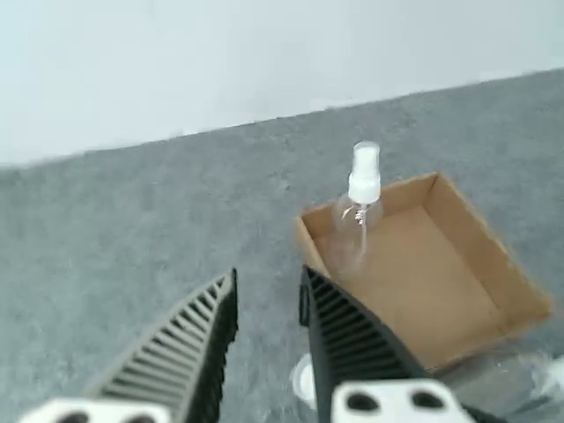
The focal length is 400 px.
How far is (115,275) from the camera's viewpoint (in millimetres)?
341

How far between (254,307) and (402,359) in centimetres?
25.8

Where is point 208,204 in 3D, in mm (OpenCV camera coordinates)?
(-62, -4, 377)

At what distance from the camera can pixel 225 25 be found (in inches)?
15.10

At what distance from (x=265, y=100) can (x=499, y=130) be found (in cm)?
25.1

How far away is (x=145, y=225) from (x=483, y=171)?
1.086ft

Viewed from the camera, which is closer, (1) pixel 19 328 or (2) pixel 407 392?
(2) pixel 407 392

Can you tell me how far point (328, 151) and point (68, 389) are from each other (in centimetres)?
30.4

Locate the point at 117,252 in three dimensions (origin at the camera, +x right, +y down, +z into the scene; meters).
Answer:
(-0.137, 0.039, 0.352)

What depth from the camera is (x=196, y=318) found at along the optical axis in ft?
0.331

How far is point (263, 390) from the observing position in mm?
298

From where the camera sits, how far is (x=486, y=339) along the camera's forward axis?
12.40 inches

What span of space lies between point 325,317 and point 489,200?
1.127 feet

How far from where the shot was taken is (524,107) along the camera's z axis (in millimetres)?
445

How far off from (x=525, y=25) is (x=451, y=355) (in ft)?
1.231

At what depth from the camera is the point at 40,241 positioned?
357 millimetres

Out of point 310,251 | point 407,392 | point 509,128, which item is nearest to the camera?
point 407,392

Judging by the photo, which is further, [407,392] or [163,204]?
[163,204]

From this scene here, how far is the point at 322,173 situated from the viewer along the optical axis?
0.397m

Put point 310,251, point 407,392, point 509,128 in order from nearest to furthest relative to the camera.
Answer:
point 407,392
point 310,251
point 509,128

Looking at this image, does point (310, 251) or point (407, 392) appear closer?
point (407, 392)

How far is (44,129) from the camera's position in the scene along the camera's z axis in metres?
0.406

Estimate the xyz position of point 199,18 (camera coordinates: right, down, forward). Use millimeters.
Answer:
(-69, -177, 376)
